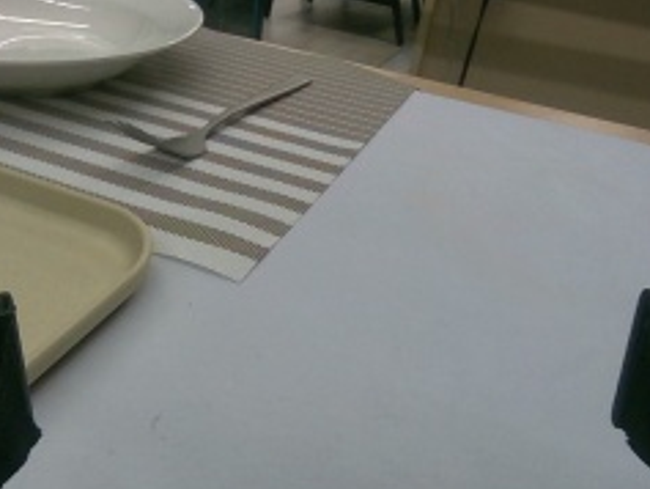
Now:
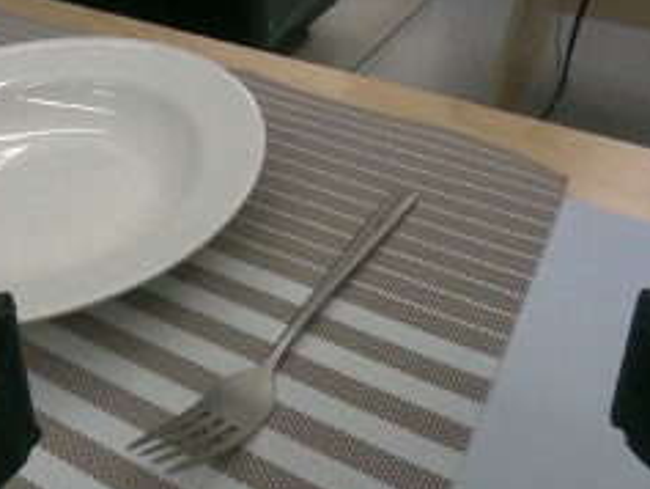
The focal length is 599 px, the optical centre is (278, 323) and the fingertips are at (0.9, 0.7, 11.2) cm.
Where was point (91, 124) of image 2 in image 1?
[76, 20]
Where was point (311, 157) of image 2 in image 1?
[231, 59]
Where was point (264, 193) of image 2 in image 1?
[193, 70]
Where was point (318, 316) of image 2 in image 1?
[235, 119]
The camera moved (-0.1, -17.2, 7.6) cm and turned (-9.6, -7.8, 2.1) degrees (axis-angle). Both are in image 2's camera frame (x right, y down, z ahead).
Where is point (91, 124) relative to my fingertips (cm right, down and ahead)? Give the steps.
Match in image 1: (76, 20)
Lens distortion: small
Without the rotation = (76, 20) rotated by (9.6, 7.8, -2.1) degrees = (134, -97)
Shift in y = -97 - 124 = -221 px
Pixels from centre = -97 - 323 = -420 px
Depth = (focal length · move down - pixels from centre · move ahead) / shift = (599 · (-17.2) - (-420) · 7.6) / (-221) = (-10302.8 - (-3192)) / (-221) = -7110.8 / (-221) = 32.2 cm
Right of the camera = (x - centre x) · depth / focal length = (91 - 278) · 32.2 / 599 = -10.1 cm
Down from the camera = (y - centre y) · depth / focal length = (124 - 323) · 32.2 / 599 = -10.7 cm
Offset = (right, down, depth) - fingertips = (-10.1, -10.7, 32.2) - (0.9, 0.7, 11.2) = (-11.0, -11.4, 21.0) cm
Between the fingers? no
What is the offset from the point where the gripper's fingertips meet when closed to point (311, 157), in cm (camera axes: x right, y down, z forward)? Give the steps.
Match in image 1: (231, 59)
Lens distortion: small
Without the rotation = (231, 59) rotated by (9.6, 7.8, -2.1) degrees = (300, -70)
Shift in y = -70 - 157 = -227 px
Pixels from centre = -70 - 323 = -393 px
Depth = (focal length · move down - pixels from centre · move ahead) / shift = (599 · (-17.2) - (-393) · 7.6) / (-227) = (-10302.8 - (-2986.8)) / (-227) = -7316 / (-227) = 32.2 cm
Right of the camera = (x - centre x) · depth / focal length = (311 - 278) · 32.2 / 599 = 1.8 cm
Down from the camera = (y - centre y) · depth / focal length = (157 - 323) · 32.2 / 599 = -8.9 cm
Offset = (right, down, depth) - fingertips = (1.8, -8.9, 32.2) - (0.9, 0.7, 11.2) = (0.9, -9.6, 21.0) cm
Between the fingers? no
